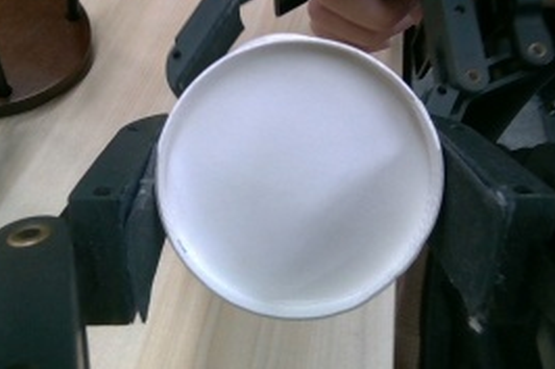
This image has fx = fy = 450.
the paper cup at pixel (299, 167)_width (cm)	5.1
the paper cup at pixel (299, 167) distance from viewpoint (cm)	8.5
